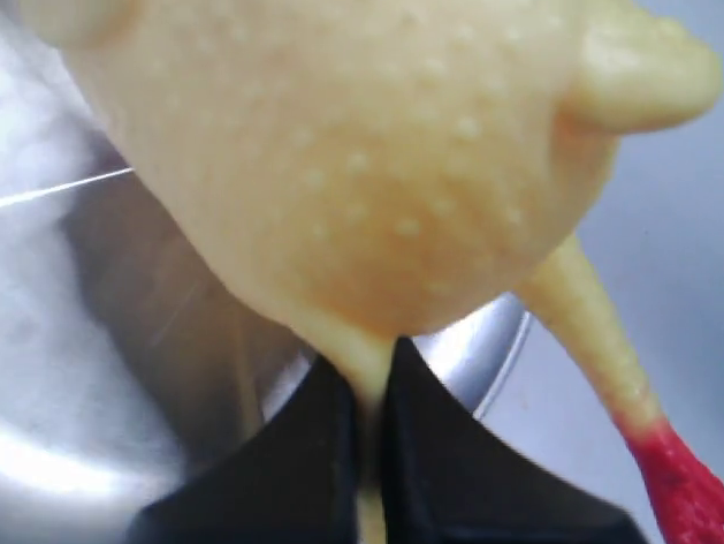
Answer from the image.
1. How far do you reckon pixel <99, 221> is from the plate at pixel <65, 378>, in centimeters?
4.7
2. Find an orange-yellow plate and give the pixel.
Can't see any orange-yellow plate
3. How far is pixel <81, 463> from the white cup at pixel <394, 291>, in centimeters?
White cup not visible
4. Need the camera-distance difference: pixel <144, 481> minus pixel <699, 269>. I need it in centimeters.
-11.2
